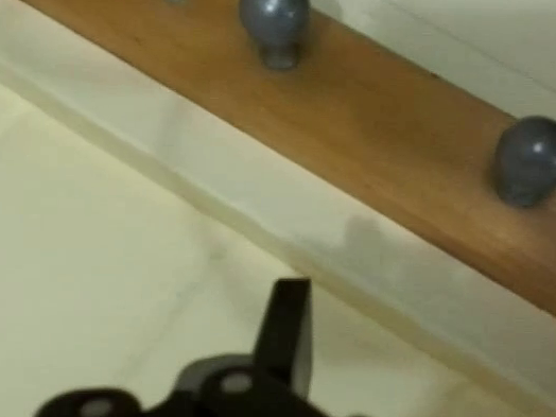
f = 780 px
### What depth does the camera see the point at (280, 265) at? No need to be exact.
25 cm

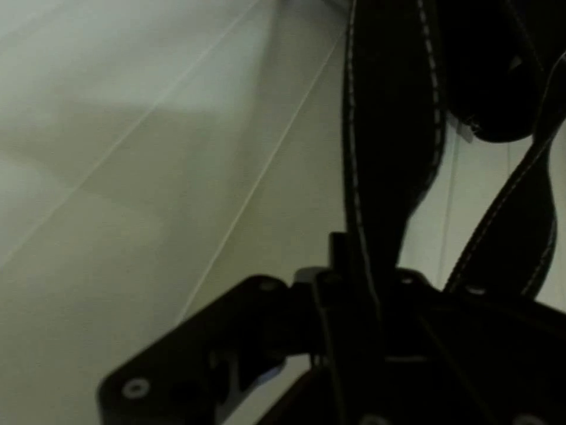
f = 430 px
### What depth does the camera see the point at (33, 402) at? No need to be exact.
18 cm

